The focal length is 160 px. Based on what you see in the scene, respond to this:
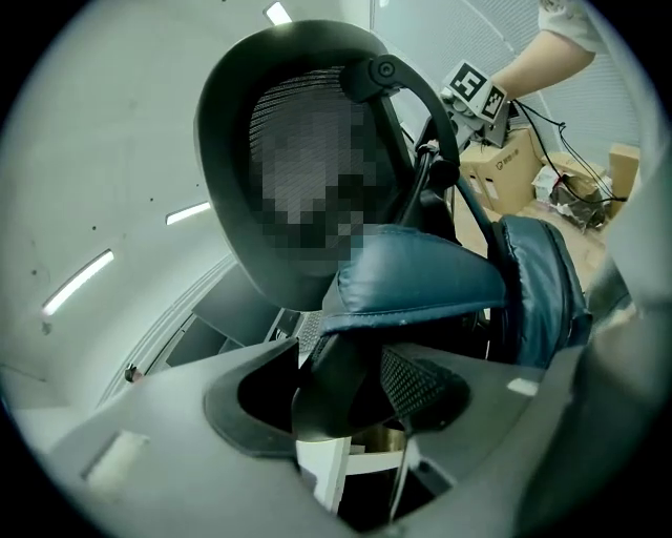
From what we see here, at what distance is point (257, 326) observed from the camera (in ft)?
1.846

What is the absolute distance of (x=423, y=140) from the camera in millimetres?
252

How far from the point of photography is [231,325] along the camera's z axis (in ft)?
1.637

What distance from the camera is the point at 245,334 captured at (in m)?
0.510
